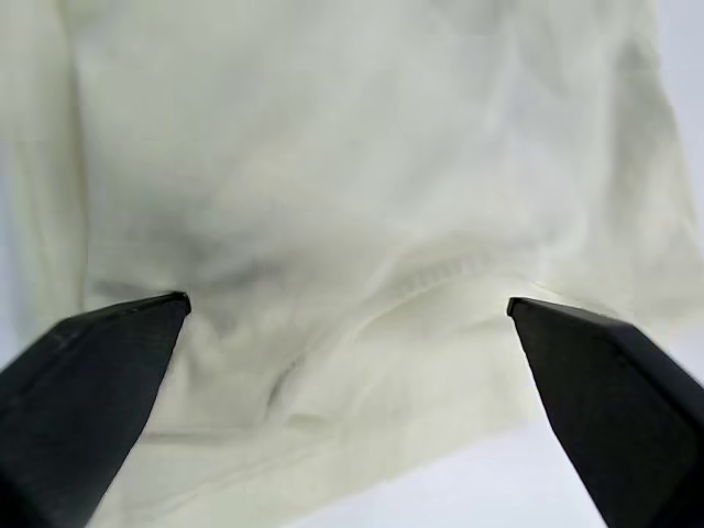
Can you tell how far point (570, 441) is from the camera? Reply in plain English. Looks like 7.2cm.
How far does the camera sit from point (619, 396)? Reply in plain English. Estimated at 5.8cm.
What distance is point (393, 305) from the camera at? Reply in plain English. About 11.8cm.
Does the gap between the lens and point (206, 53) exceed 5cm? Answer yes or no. yes
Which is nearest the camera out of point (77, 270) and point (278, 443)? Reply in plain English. Point (77, 270) is nearer.
